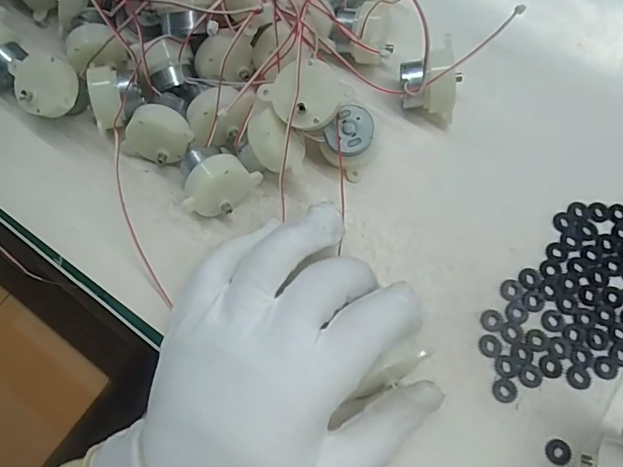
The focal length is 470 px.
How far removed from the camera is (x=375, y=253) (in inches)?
9.98

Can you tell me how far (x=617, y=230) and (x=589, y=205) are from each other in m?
0.018

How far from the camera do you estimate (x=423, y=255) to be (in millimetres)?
256

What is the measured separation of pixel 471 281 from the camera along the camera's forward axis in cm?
25.6

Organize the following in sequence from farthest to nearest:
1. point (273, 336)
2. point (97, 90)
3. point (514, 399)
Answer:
1. point (514, 399)
2. point (97, 90)
3. point (273, 336)

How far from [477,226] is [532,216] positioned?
2.8cm

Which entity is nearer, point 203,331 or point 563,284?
point 203,331

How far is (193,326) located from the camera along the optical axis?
0.673 feet

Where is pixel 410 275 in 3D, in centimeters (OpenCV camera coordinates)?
(4.8, 2.1, 25.3)

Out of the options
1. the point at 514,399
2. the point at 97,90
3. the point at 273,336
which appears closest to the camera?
the point at 273,336

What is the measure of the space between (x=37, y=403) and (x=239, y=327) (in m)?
0.346

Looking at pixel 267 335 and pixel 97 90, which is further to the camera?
pixel 97 90

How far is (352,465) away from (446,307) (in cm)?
9.1

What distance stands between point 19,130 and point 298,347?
0.194 metres

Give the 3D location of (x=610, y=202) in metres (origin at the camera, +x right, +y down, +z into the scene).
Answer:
(0.152, -0.017, 0.275)

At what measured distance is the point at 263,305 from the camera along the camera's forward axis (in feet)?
0.663

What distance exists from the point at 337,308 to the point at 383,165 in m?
0.094

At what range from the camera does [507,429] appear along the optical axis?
24.1 centimetres

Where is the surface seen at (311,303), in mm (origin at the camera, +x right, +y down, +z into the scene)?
(-1, 29, 202)

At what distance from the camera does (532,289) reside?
25.7 centimetres

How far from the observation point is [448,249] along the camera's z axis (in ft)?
0.851

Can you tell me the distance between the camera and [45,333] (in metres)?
0.421

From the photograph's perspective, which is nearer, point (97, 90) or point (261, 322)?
point (261, 322)
